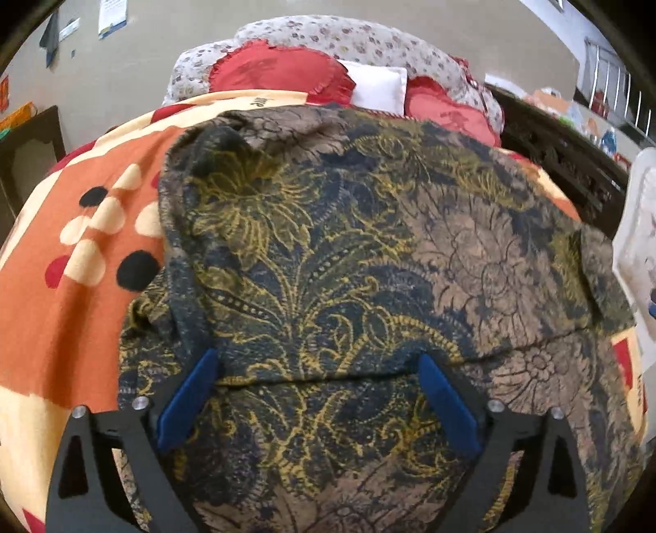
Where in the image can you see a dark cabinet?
(24, 143)

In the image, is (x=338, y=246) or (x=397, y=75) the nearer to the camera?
(x=338, y=246)

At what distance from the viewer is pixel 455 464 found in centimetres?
7.6

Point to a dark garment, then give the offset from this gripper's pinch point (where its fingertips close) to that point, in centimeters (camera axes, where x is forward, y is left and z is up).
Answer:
(328, 254), offset (0.9, -0.6, 4.9)

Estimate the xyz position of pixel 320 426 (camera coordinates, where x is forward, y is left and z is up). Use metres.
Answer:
(0.087, -0.001, -0.058)

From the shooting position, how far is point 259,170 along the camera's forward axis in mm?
158

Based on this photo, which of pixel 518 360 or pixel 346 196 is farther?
pixel 346 196

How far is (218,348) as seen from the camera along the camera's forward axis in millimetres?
103

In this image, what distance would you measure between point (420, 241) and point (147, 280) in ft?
0.57

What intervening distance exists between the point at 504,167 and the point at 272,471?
0.34m

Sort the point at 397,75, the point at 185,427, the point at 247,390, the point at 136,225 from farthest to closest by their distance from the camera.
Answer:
the point at 397,75, the point at 136,225, the point at 247,390, the point at 185,427

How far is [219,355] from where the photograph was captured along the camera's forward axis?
0.10m

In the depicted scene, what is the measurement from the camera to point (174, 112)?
0.913ft

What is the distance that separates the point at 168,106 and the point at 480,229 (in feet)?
1.51

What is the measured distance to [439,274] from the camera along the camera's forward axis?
141 mm

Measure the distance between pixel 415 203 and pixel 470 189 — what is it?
2.68 inches

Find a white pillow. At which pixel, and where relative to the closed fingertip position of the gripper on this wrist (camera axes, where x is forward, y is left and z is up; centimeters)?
(379,88), offset (42.5, -18.0, 58.8)

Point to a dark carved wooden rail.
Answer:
(562, 152)

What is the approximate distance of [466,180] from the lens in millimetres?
186

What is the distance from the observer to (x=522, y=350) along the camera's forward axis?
0.366ft

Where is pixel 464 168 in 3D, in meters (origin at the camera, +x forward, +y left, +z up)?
(0.189, -0.138, 0.104)
